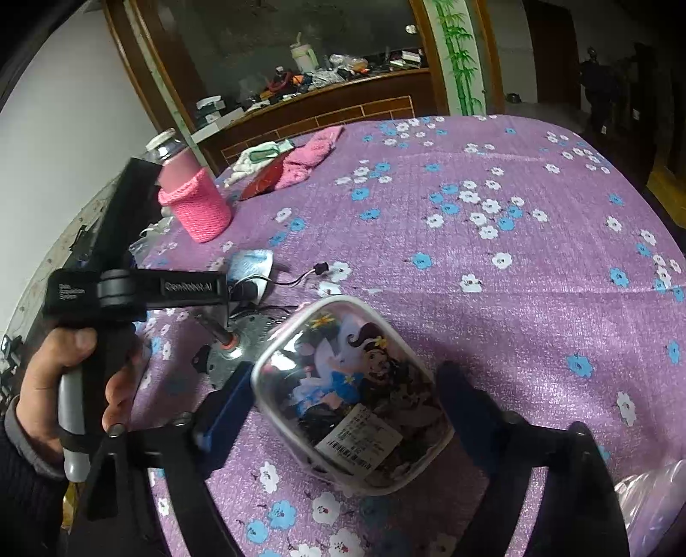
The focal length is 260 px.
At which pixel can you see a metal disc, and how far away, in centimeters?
(240, 343), 14.6 centimeters

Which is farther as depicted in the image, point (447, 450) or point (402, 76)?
point (402, 76)

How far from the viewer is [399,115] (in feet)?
2.86

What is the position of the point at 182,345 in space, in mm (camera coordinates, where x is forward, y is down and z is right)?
(236, 54, -175)

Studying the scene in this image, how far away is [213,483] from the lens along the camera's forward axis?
0.454 ft

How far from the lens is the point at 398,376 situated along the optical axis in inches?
4.55

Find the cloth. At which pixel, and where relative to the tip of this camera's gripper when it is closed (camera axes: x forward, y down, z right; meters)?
(515,214), offset (0.094, -0.118, 0.171)

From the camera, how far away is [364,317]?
119mm

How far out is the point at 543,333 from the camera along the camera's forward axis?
0.470 feet

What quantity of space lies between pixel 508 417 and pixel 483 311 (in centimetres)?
12.0

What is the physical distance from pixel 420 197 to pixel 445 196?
30mm

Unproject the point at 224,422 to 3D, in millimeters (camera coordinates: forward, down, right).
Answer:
(75, 43, -42)

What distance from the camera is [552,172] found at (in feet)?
0.83

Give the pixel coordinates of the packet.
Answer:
(253, 262)

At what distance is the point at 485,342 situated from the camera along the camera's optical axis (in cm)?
15.4

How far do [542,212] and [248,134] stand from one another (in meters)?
1.25

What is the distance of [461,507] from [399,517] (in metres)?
0.04

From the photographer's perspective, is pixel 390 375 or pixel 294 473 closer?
pixel 390 375

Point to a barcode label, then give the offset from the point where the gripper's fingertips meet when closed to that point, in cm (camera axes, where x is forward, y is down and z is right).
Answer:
[347,424], offset (-2.5, 2.0, -0.1)

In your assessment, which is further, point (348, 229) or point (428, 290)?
point (348, 229)

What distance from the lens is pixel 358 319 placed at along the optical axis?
118mm
